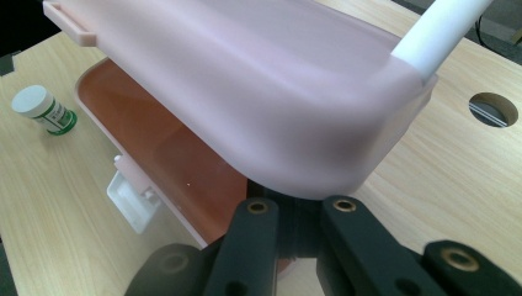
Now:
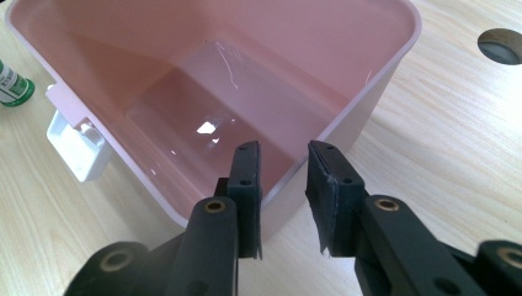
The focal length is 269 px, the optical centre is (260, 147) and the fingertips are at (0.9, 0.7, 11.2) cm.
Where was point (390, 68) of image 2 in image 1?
[385, 151]
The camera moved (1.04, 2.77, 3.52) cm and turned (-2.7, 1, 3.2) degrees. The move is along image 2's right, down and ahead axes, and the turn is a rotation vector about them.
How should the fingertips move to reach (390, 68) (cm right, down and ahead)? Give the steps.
In image 1: (385, 151)
Lens distortion: small
Corrected for the turn = (385, 151) rotated by (2.7, -1, -3.2) degrees = (379, 132)
Shift in y = 132 − 68 = 64 px
Pixels from centre = 132 − 147 = -15 px
Depth = (focal length × move down − pixels from centre × move ahead) / shift = (269 × 2.77 − (-15) × 3.52) / 64 = (745.13 − (-52.8)) / 64 = 797.93 / 64 = 12.5 cm
Right of the camera = (x − centre x) × depth / focal length = (390 − 260) × 12.5 / 269 = 6.0 cm
Down from the camera = (y − centre y) × depth / focal length = (68 − 147) × 12.5 / 269 = -3.7 cm
From the fingertips = (right, down, depth) − fingertips = (6.0, -3.7, 12.5) − (0.9, 0.7, 11.2) = (5.1, -4.4, 1.3) cm
Between the fingers? no
